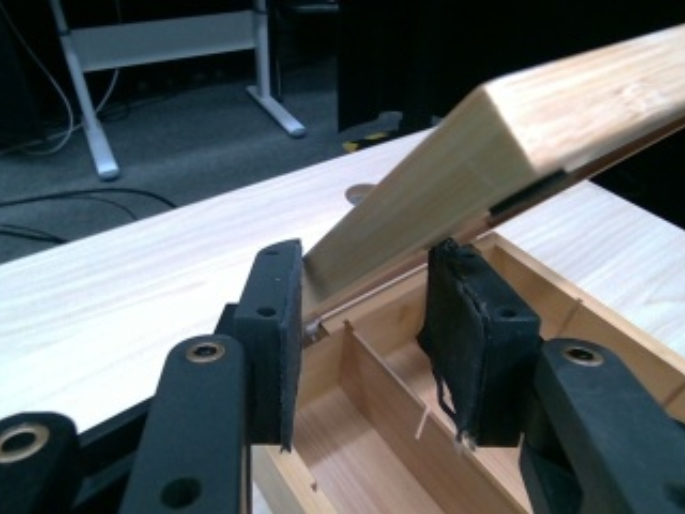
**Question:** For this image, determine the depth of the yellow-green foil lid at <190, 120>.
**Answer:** There isn't a yellow-green foil lid in this view.

**Question:** Would pixel <371, 185> be more than 0.9 meters from the camera in this shot?
**Answer:** nope

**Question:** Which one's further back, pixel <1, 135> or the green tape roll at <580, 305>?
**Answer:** This image doesn't seem to have a green tape roll in it.

**Question:** Where in the image can you see the lid?
**Answer:** <555, 118>

**Question:** Can you estimate how far pixel <412, 236> is from pixel <150, 76>?
**Answer:** Between pixel <150, 76> and pixel <412, 236>, the distance is 2.454 meters.

